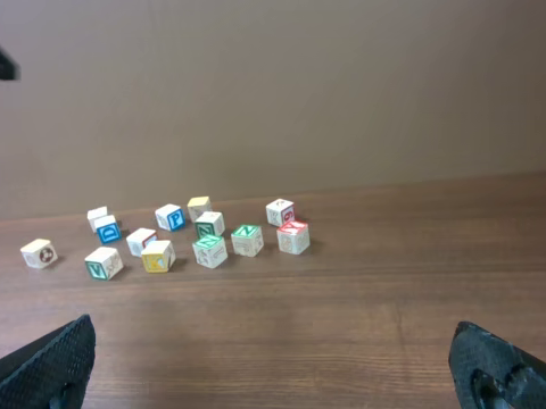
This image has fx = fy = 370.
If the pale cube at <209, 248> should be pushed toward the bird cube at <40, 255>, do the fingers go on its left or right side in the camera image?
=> right
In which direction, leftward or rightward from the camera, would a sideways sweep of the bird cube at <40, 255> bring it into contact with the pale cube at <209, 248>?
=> rightward
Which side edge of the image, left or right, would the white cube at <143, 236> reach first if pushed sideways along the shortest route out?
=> left
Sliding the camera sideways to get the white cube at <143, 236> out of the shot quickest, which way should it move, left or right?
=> right
